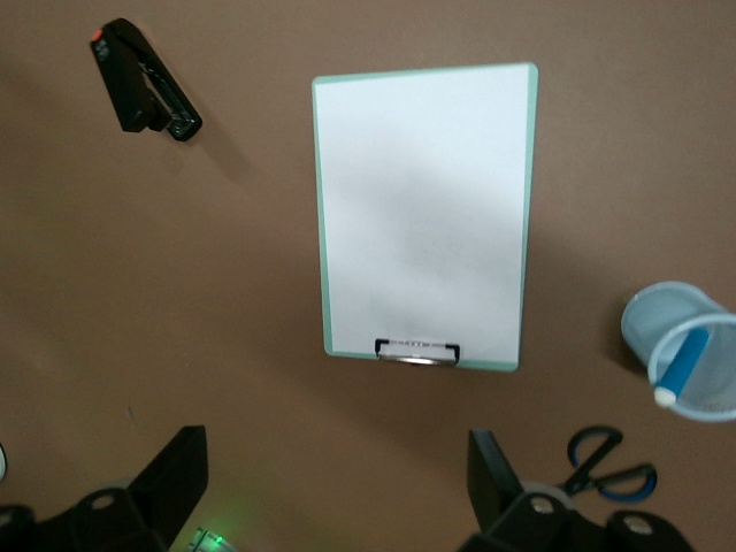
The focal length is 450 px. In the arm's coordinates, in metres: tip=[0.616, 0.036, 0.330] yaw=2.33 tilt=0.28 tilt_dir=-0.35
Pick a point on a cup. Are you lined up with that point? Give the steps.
Cup: at (665, 311)
Spot straight below the gripper: (433, 262)
Error right in the image ≈ 0.205 m
Error up in the image ≈ -0.024 m
Image right, in the arm's axes = (cos(yaw), sin(yaw)) = (cos(2.33), sin(2.33)) = (-0.688, 0.725)
Image up, in the arm's axes = (-sin(yaw), cos(yaw)) = (-0.725, -0.688)
Move = error right · image right + error up · image up = 0.205 · (-0.688, 0.725) + (-0.024) · (-0.725, -0.688) = (-0.124, 0.165) m
Target = tip + move = (0.616, 0.036) + (-0.124, 0.165) = (0.492, 0.201) m
Length of the move = √((-0.124)² + 0.165²) = 0.206 m
Lined up (within 0.02 m)? 0.206 ≥ 0.02, so no
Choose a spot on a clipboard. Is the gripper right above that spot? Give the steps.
Clipboard: at (426, 150)
Spot straight below the gripper: (433, 262)
Error right in the image ≈ -0.009 m
Error up in the image ≈ 0.115 m
Image right, in the arm's axes = (cos(yaw), sin(yaw)) = (cos(2.33), sin(2.33)) = (-0.688, 0.725)
Image up, in the arm's axes = (-sin(yaw), cos(yaw)) = (-0.725, -0.688)
Move = error right · image right + error up · image up = -0.009 · (-0.688, 0.725) + 0.115 · (-0.725, -0.688) = (-0.077, -0.086) m
Target = tip + move = (0.616, 0.036) + (-0.077, -0.086) = (0.539, -0.050) m
Length of the move = √((-0.077)² + (-0.086)²) = 0.115 m
Lined up (within 0.02 m)? 0.115 ≥ 0.02, so no
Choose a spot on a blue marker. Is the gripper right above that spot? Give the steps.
Blue marker: at (673, 380)
Spot straight below the gripper: (433, 262)
Error right in the image ≈ 0.203 m
Error up in the image ≈ -0.069 m
Image right, in the arm's axes = (cos(yaw), sin(yaw)) = (cos(2.33), sin(2.33)) = (-0.688, 0.725)
Image up, in the arm's axes = (-sin(yaw), cos(yaw)) = (-0.725, -0.688)
Move = error right · image right + error up · image up = 0.203 · (-0.688, 0.725) + (-0.069) · (-0.725, -0.688) = (-0.090, 0.195) m
Target = tip + move = (0.616, 0.036) + (-0.090, 0.195) = (0.526, 0.231) m
Length of the move = √((-0.090)² + 0.195²) = 0.215 m
Lined up (within 0.02 m)? 0.215 ≥ 0.02, so no
